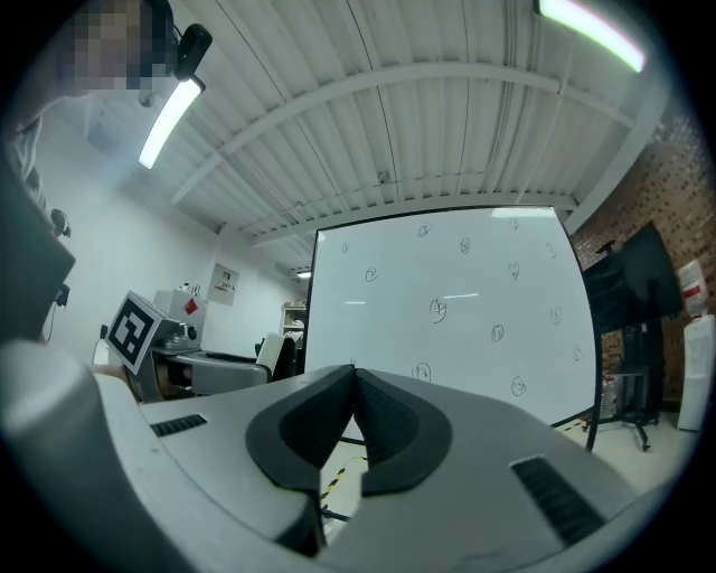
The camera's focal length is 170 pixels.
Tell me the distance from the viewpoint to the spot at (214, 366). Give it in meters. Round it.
About 0.12 m.
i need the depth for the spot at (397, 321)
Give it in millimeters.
About 560 mm.
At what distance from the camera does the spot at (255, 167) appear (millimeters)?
About 1469 mm.
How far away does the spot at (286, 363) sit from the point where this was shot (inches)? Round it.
About 7 in.
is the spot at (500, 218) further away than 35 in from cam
No.
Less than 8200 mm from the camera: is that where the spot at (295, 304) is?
Yes.
